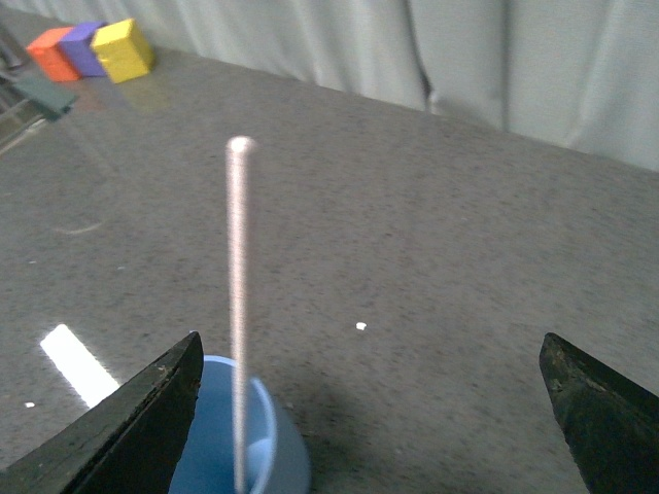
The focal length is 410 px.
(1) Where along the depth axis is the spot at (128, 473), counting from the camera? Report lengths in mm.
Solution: 68 mm
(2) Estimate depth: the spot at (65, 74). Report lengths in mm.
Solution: 656 mm
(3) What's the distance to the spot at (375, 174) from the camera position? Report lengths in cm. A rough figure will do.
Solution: 40 cm
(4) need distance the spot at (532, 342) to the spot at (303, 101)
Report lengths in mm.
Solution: 368 mm
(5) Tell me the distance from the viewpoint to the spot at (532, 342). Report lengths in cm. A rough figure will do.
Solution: 27 cm
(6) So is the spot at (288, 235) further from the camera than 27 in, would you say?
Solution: no
